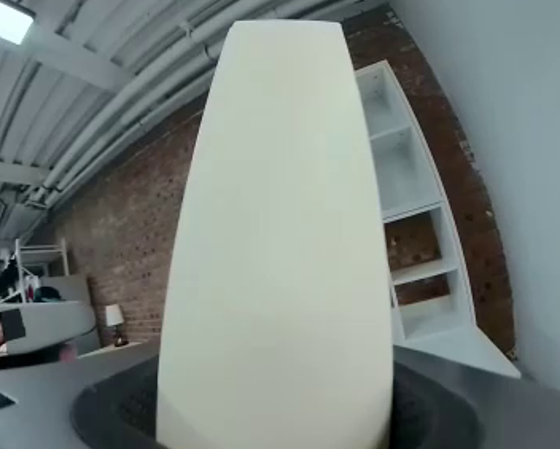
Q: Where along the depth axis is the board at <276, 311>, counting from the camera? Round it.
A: Approximately 6 cm
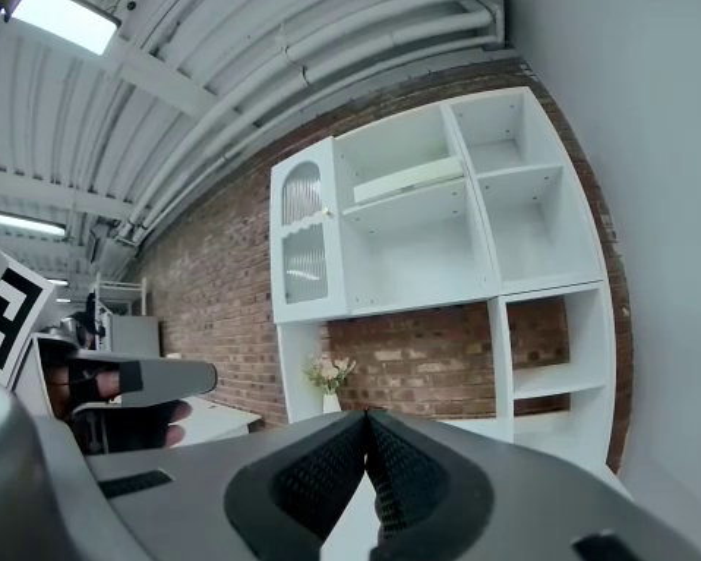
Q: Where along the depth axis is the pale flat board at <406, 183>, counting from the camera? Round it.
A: Approximately 60 cm
